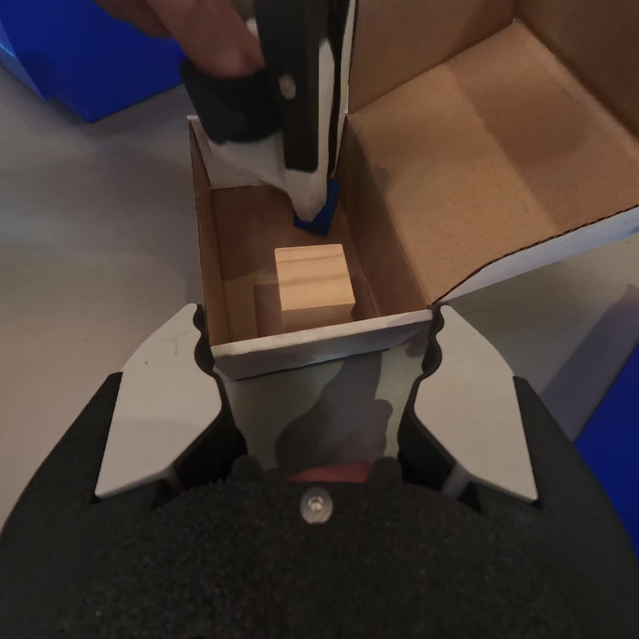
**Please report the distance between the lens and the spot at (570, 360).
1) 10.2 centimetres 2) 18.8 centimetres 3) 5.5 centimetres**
2

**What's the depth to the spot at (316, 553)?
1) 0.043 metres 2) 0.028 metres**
1

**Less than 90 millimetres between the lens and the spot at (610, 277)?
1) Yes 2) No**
2

